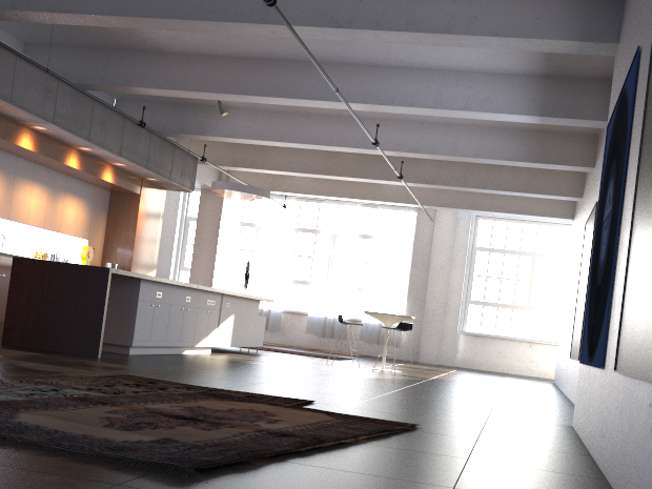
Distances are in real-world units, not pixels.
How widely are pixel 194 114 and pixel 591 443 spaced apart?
1067 cm

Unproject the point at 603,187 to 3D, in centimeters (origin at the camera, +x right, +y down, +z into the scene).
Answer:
(238, -48, 803)

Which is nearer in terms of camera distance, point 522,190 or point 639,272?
point 639,272

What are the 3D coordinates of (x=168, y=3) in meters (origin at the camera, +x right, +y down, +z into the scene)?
(-1.57, -2.39, 9.42)

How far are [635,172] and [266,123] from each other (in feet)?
33.5

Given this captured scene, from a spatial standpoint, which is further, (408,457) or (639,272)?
(408,457)

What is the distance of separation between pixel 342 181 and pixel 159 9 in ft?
37.9

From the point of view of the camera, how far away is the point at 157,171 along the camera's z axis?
15.2 m

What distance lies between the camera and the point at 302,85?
1208cm

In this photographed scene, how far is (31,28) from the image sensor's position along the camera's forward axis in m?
12.2

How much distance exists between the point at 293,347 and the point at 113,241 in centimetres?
710

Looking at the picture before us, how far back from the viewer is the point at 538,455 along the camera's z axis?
5.70 metres

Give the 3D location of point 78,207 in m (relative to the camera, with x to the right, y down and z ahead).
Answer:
(-3.94, -0.58, 14.87)

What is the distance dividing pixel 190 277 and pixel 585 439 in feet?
49.9

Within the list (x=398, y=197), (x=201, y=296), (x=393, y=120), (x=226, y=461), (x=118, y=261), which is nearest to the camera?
(x=226, y=461)

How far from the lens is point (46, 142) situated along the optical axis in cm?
1271

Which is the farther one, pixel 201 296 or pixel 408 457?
pixel 201 296

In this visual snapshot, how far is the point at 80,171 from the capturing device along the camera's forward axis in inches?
546

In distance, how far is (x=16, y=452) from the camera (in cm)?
361

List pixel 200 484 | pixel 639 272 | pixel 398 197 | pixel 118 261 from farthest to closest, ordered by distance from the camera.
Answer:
1. pixel 398 197
2. pixel 118 261
3. pixel 639 272
4. pixel 200 484

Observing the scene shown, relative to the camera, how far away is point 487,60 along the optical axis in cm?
1113

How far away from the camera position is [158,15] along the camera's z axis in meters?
9.43

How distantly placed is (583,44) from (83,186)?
8.95 metres
